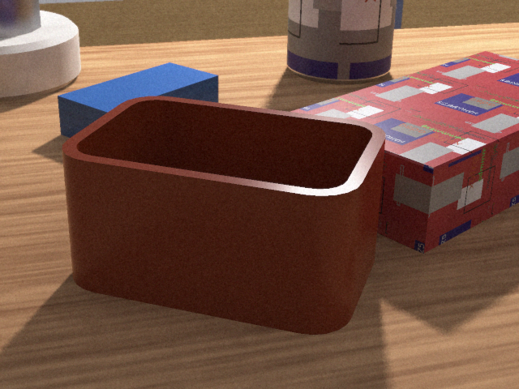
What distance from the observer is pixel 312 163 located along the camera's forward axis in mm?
357

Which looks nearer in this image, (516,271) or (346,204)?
(346,204)

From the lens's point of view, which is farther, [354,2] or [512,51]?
[512,51]

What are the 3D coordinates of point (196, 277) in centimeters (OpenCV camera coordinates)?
(-2.3, 3.1, 31.0)

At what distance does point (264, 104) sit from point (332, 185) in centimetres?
18.6

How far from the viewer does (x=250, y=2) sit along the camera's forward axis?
493.0cm

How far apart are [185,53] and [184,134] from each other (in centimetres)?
28.0

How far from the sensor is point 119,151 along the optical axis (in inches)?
14.01

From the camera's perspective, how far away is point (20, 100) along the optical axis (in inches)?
20.91

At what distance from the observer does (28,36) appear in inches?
21.23

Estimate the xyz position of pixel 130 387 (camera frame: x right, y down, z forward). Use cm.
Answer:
(-4.2, 6.3, 27.6)

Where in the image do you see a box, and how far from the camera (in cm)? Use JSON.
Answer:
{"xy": [442, 146], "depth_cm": 36.6}

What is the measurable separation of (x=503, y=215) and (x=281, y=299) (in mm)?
146

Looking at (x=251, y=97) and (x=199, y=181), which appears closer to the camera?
(x=199, y=181)

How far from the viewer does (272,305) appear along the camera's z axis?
1.000ft

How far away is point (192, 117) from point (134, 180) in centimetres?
7.3

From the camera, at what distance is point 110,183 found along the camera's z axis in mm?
305

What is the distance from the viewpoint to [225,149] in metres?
0.37
